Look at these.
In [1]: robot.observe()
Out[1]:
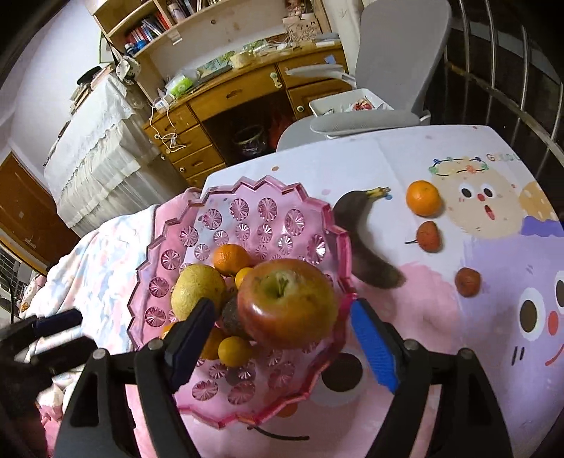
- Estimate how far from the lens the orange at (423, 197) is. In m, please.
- approx. 0.211 m
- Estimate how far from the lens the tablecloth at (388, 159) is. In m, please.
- approx. 0.297 m
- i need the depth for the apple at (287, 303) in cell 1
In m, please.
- approx. 0.122 m
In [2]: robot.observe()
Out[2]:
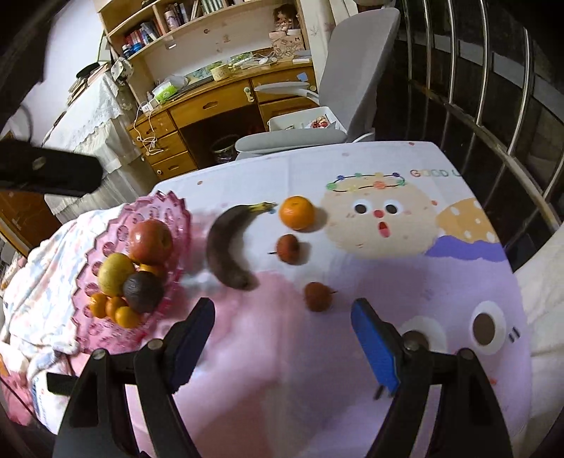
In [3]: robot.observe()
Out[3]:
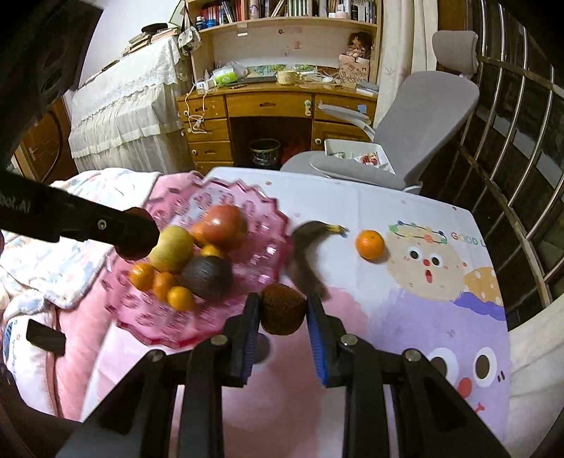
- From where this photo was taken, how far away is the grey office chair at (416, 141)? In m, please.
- approx. 0.487 m
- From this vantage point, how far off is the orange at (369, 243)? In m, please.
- approx. 0.298 m
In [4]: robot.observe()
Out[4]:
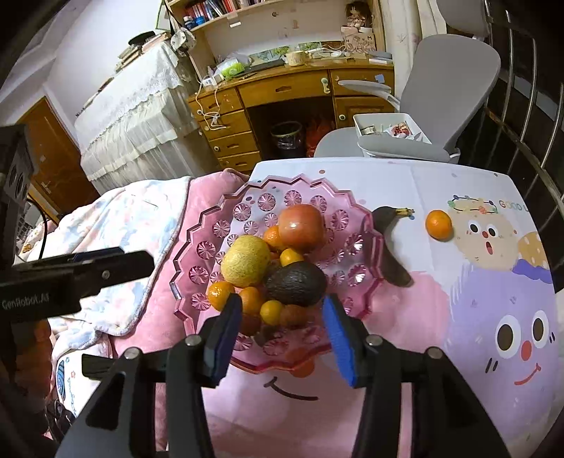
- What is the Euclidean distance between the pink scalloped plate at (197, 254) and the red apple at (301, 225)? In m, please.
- approx. 0.165 m
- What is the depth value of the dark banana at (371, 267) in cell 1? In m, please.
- approx. 0.204 m
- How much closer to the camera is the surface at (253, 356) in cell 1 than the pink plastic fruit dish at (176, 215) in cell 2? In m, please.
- 0.086 m
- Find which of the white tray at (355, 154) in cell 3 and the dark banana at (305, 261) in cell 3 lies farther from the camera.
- the white tray
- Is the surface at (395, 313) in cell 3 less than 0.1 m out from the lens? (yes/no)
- no
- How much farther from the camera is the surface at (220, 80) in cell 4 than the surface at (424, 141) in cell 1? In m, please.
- 0.733 m
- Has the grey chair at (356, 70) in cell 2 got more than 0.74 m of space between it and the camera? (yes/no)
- no
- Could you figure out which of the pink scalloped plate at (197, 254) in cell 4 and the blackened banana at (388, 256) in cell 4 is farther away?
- the pink scalloped plate
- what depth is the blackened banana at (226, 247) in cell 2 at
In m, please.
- approx. 0.278 m
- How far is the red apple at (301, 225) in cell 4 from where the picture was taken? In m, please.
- approx. 0.264 m
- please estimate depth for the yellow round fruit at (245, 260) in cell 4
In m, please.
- approx. 0.265 m
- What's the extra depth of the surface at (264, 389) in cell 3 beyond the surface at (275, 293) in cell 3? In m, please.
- approx. 0.089 m
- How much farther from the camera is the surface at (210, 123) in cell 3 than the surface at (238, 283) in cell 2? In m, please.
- 0.885 m
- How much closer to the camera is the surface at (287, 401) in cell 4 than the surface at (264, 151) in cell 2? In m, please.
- 0.198 m
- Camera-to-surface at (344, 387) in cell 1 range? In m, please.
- approx. 0.171 m
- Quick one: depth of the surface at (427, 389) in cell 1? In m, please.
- approx. 0.047 m
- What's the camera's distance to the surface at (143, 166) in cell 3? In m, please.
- approx. 1.327 m
